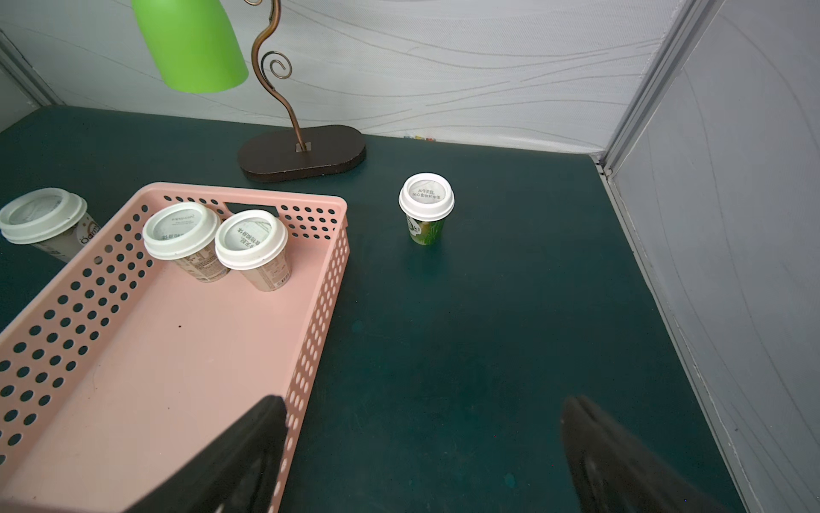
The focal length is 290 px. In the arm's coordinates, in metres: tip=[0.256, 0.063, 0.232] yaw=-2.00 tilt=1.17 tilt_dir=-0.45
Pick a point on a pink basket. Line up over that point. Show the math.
Pink basket: at (141, 355)
Where the gripper would land: (408, 478)
Error right in the picture ≈ -0.295 m
Error up in the picture ≈ 0.096 m
Picture right, in the arm's axes = (cos(yaw), sin(yaw)) = (cos(-2.00), sin(-2.00)) = (-0.416, -0.909)
Picture up, in the arm's axes = (-sin(yaw), cos(yaw)) = (0.909, -0.416)
Move = error right · picture right + error up · picture up = -0.295 · (-0.416, -0.909) + 0.096 · (0.909, -0.416) = (0.210, 0.228) m
Target = tip + move = (0.256, 0.063) + (0.210, 0.228) = (0.466, 0.291) m
Distance to move = √(0.210² + 0.228²) = 0.310 m
Lined up already (within 0.02 m)? 0.310 ≥ 0.02, so no
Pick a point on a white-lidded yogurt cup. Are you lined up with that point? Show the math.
White-lidded yogurt cup: at (180, 230)
Where the gripper would land: (408, 478)
Error right in the picture ≈ -0.268 m
Error up in the picture ≈ 0.203 m
Picture right, in the arm's axes = (cos(yaw), sin(yaw)) = (cos(-2.00), sin(-2.00)) = (-0.416, -0.909)
Picture up, in the arm's axes = (-sin(yaw), cos(yaw)) = (0.909, -0.416)
Move = error right · picture right + error up · picture up = -0.268 · (-0.416, -0.909) + 0.203 · (0.909, -0.416) = (0.296, 0.159) m
Target = tip + move = (0.256, 0.063) + (0.296, 0.159) = (0.552, 0.222) m
Distance to move = √(0.296² + 0.159²) = 0.336 m
Lined up (within 0.02 m)? 0.336 ≥ 0.02, so no
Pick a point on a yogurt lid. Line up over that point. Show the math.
Yogurt lid: at (252, 237)
Where the gripper would land: (408, 478)
Error right in the picture ≈ -0.187 m
Error up in the picture ≈ 0.199 m
Picture right, in the arm's axes = (cos(yaw), sin(yaw)) = (cos(-2.00), sin(-2.00)) = (-0.416, -0.909)
Picture up, in the arm's axes = (-sin(yaw), cos(yaw)) = (0.909, -0.416)
Move = error right · picture right + error up · picture up = -0.187 · (-0.416, -0.909) + 0.199 · (0.909, -0.416) = (0.259, 0.087) m
Target = tip + move = (0.256, 0.063) + (0.259, 0.087) = (0.515, 0.150) m
Distance to move = √(0.259² + 0.087²) = 0.273 m
Lined up already (within 0.02 m)? 0.273 ≥ 0.02, so no
